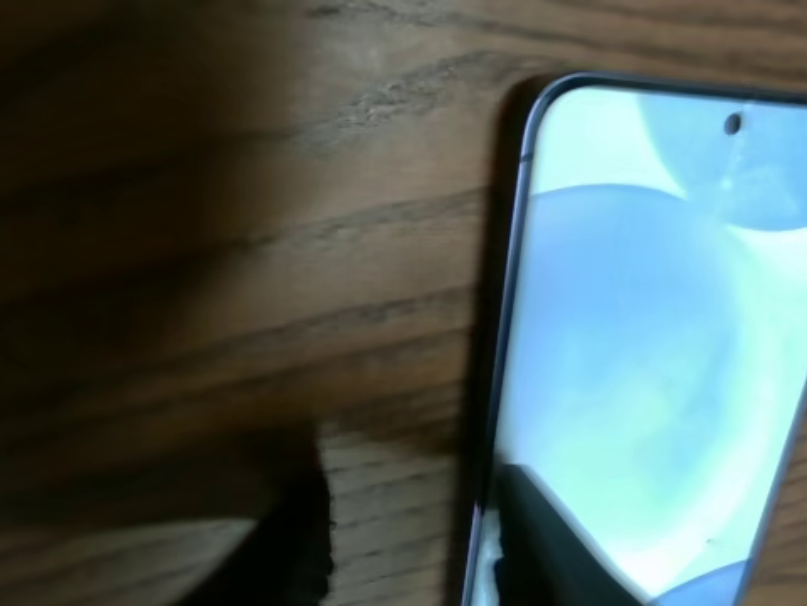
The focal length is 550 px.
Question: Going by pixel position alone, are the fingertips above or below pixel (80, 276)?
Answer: below

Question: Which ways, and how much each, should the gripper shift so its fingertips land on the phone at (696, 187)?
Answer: 52 millimeters to the right, 49 millimeters up and 20 millimeters forward

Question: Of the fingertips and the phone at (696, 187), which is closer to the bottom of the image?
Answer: the fingertips

